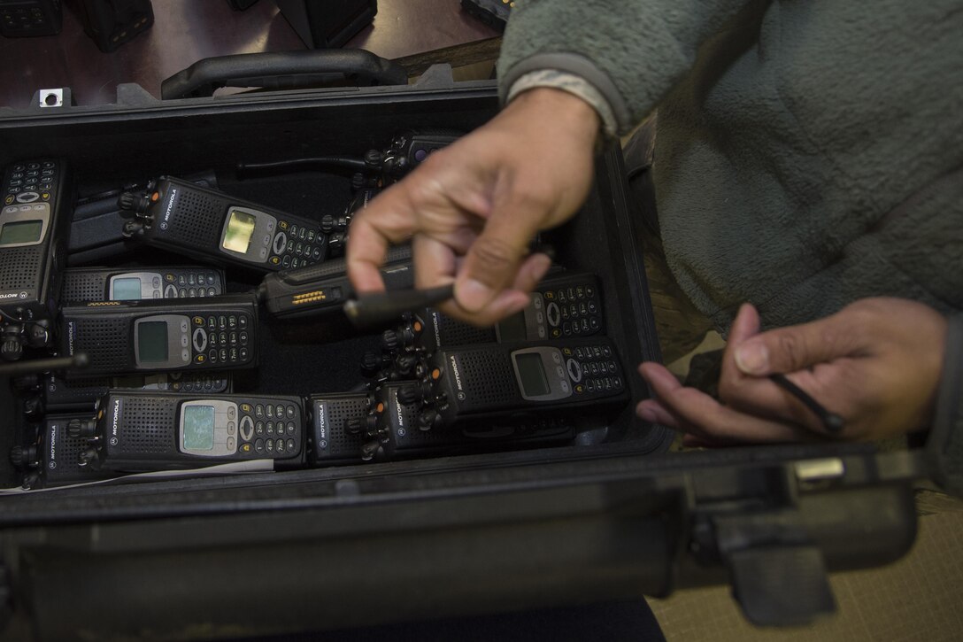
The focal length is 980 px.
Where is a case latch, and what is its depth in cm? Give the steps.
Location: (781, 584)
Opposite edges: (730, 573), (835, 600)
Size in pixels = sqrt((835 - 730)^2 + (600 - 573)^2) = 108 px
Real size ≈ 5.7 cm
Distance from the camera = focal length * real size / size in pixels = 980 * 5.7 / 108 = 51.7 cm
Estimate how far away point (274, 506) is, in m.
0.531
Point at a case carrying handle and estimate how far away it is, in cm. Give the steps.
Location: (282, 73)
Opposite edges: (161, 84), (402, 66)
Size in pixels = sqrt((402 - 161)^2 + (84 - 66)^2) = 242 px
Real size ≈ 21.0 cm
Distance from the camera = focal length * real size / size in pixels = 980 * 21.0 / 242 = 85.0 cm
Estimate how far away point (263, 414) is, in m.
0.852
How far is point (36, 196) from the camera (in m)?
0.851
